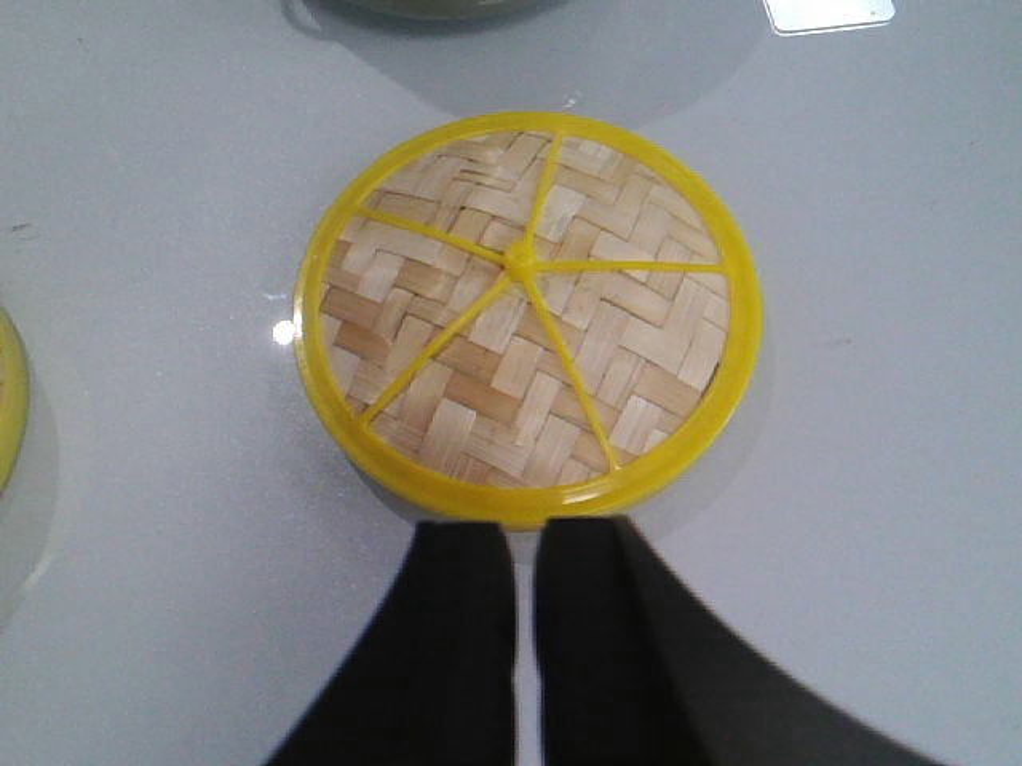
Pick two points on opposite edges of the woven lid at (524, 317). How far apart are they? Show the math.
Physical size: about 22.0 cm
Endpoints: (299, 360), (752, 275)
Apparent size = sqrt((752 - 299)^2 + (360 - 275)^2) = 461 px
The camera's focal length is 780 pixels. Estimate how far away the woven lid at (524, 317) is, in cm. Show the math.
Distance = focal length * physical size / apparent size = 780 * 22.0 / 461 = 37.2 cm
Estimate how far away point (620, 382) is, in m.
0.35
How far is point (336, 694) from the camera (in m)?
0.08
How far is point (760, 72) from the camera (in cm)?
45.9
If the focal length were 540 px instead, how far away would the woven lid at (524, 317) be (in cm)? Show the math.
Distance = focal length * physical size / apparent size = 540 * 22.0 / 461 = 25.8 cm
